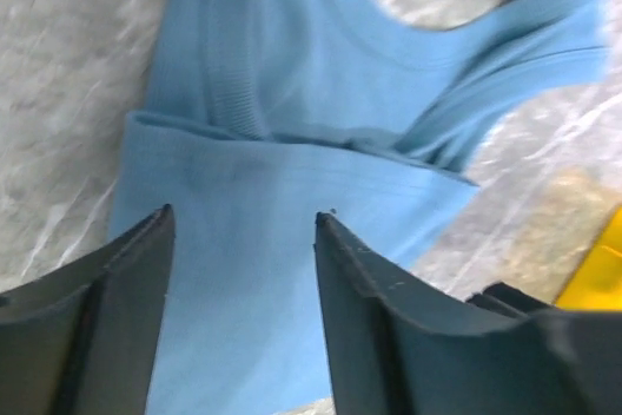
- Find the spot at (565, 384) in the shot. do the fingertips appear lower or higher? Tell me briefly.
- The fingertips are higher in the shot.
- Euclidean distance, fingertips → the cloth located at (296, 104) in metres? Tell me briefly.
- Estimated at 0.081 m.
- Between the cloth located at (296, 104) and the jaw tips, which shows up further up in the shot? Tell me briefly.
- In the shot, the cloth located at (296, 104) appears further up.
